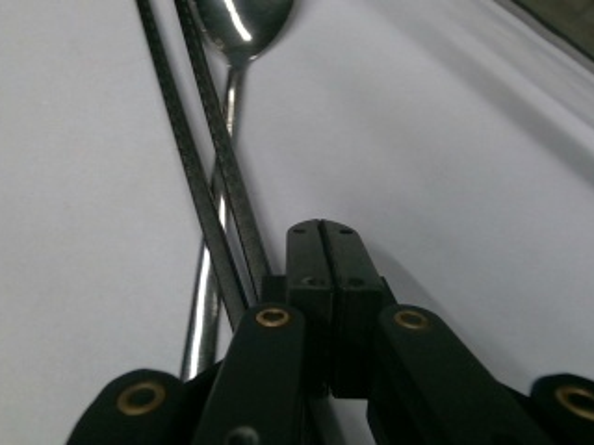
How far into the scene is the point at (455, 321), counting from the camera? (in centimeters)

10.6 centimeters

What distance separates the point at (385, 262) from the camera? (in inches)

4.4 inches

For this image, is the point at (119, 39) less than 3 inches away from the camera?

No

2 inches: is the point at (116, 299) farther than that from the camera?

Yes

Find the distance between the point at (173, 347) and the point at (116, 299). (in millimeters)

22 millimeters

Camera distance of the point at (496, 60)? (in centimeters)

12.9 centimeters

